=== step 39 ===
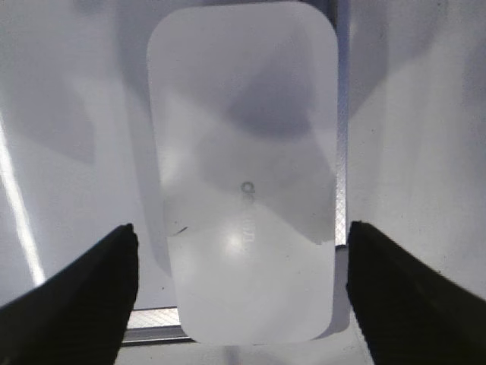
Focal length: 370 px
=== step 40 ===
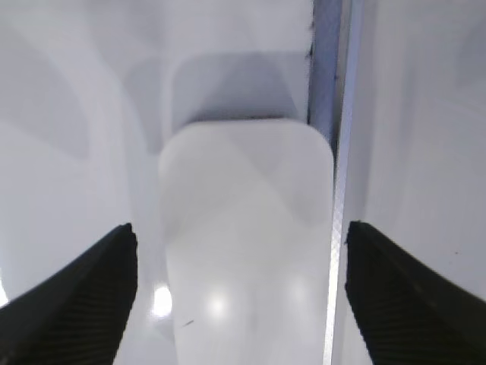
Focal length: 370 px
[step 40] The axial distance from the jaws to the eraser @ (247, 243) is 0.01 metres.
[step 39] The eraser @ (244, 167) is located 0.03 metres from the end effector's fingertips.
